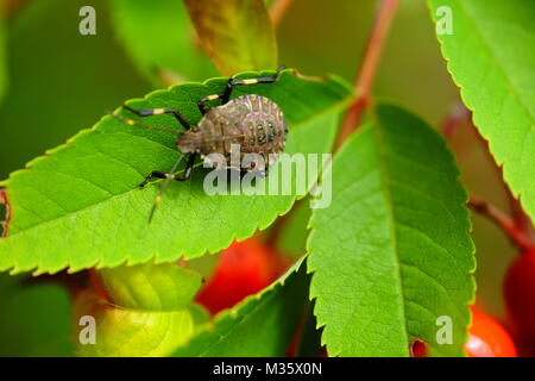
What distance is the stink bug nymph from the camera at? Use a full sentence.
The distance between the lens and the stink bug nymph is 4.5 inches.

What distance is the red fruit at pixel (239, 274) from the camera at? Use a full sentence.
The distance between the lens and the red fruit at pixel (239, 274) is 5.0 inches.

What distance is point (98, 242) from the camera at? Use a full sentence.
The distance between the lens and point (98, 242) is 4.0 inches.

